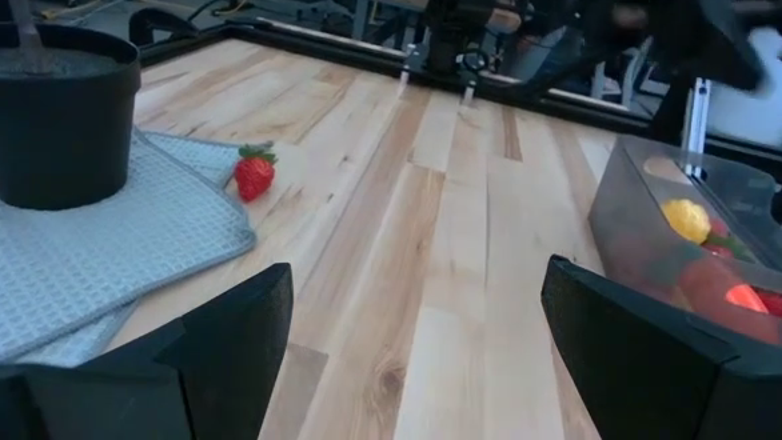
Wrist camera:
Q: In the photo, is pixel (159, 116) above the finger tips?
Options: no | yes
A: yes
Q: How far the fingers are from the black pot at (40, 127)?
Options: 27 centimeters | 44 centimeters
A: 27 centimeters
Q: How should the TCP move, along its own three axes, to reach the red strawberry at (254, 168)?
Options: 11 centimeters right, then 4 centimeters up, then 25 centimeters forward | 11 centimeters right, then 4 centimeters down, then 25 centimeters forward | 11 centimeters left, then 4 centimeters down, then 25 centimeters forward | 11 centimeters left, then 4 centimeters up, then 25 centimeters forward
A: 11 centimeters left, then 4 centimeters down, then 25 centimeters forward
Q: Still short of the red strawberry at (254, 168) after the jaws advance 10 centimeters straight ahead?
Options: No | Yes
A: Yes
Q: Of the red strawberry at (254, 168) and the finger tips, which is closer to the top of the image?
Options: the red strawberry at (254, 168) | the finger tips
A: the red strawberry at (254, 168)
